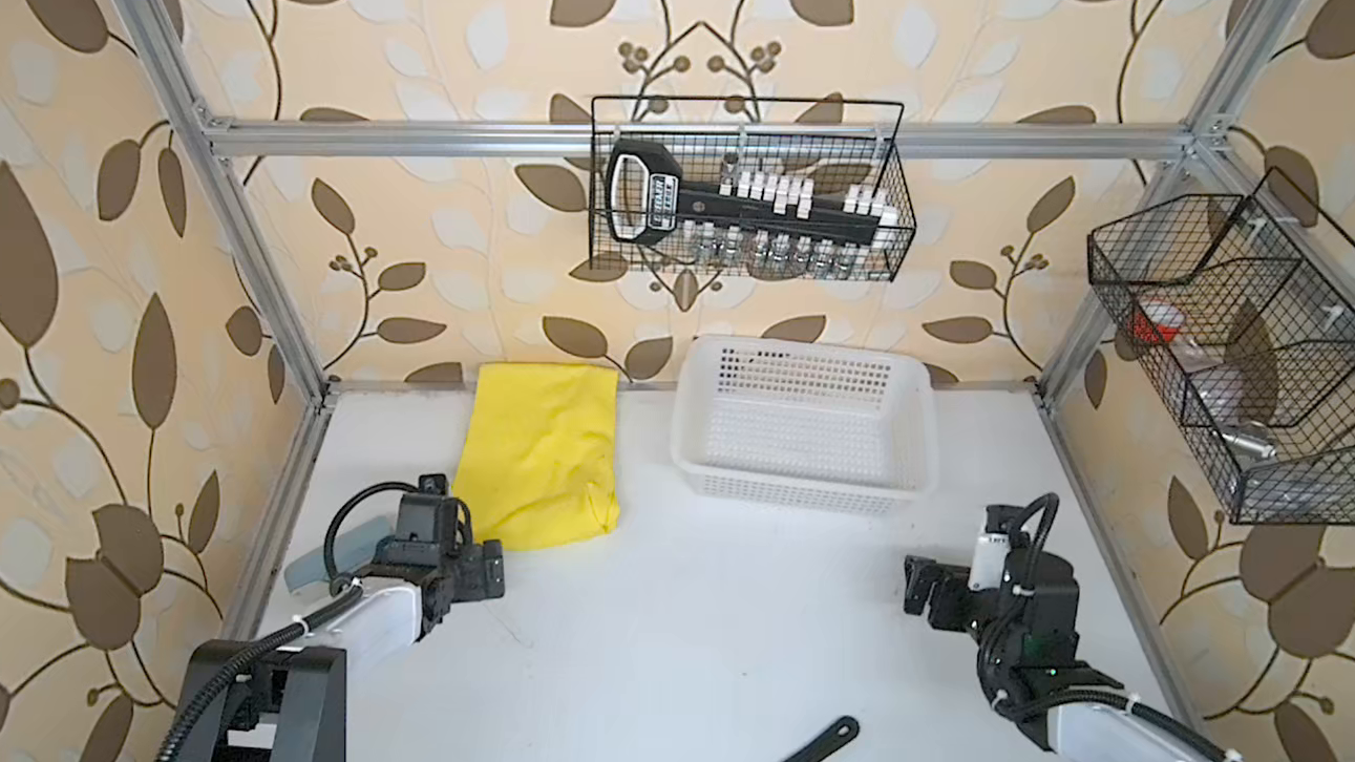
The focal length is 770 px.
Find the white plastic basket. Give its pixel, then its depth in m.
(782, 421), 1.187 m
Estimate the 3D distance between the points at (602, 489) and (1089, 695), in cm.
60.4
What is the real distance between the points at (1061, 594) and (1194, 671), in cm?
46.4
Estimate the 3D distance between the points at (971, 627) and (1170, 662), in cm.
41.0
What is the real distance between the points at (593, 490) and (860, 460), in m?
0.403
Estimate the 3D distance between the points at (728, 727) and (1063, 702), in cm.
39.6
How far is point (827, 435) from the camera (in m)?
1.171
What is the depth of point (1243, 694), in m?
0.885
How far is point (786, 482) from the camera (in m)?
1.003
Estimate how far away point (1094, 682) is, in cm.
64.6
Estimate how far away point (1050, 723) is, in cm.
63.4
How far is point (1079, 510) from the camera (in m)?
1.086
